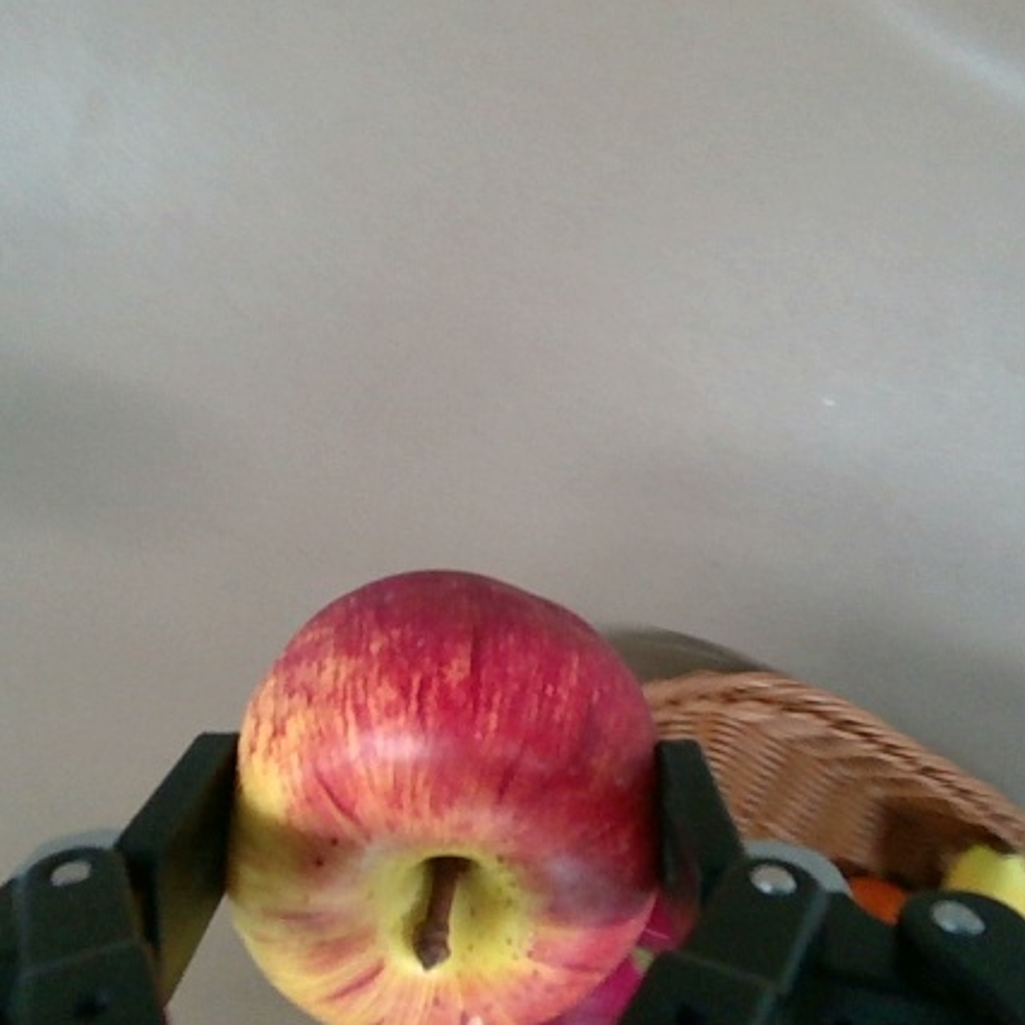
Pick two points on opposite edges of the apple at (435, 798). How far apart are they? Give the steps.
Physical size ≈ 6.0 cm
Edges: (236, 798), (651, 798)
Size in the image = 651 - 236 = 415 px
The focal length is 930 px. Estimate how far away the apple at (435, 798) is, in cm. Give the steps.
Depth = focal length × physical size / size in the image = 930 × 6.0 / 415 = 13.4 cm
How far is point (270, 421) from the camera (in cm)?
46.5
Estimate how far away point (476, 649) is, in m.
0.135
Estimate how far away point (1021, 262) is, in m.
0.478
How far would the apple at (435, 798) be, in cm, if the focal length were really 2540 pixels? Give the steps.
Depth = focal length × physical size / size in the image = 2540 × 6.0 / 415 = 36.7 cm
